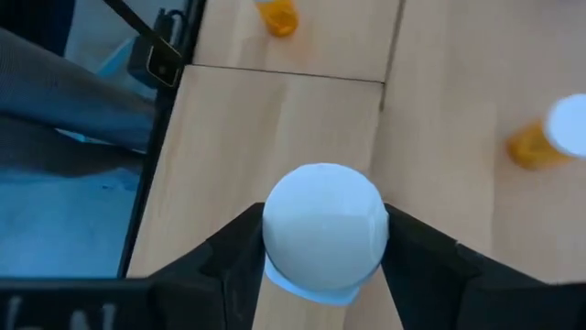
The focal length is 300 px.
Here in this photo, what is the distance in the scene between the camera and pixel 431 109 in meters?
0.29

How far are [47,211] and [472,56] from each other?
5.584 feet

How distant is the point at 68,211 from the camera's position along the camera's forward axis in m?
1.31

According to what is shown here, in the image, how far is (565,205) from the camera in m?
0.25

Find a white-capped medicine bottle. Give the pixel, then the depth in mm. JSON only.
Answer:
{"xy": [322, 232], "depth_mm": 86}

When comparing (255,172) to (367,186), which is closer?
(367,186)

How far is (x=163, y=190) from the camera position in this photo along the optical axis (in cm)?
27.5

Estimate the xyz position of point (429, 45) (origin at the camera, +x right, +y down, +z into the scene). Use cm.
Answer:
(14.0, -12.3, 30.1)

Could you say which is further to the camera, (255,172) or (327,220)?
(255,172)

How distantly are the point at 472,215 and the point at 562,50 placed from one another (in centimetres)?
17.8

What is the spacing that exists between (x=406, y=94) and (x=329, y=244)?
9.90 inches

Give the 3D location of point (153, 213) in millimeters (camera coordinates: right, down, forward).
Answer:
(-130, 44, 273)

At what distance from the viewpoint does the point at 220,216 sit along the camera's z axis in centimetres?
26.0

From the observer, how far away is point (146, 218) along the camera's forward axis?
0.896 ft

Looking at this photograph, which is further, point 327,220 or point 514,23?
point 514,23

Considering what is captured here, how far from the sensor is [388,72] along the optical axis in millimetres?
303

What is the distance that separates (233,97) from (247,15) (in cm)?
13.5

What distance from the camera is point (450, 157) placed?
27.5cm
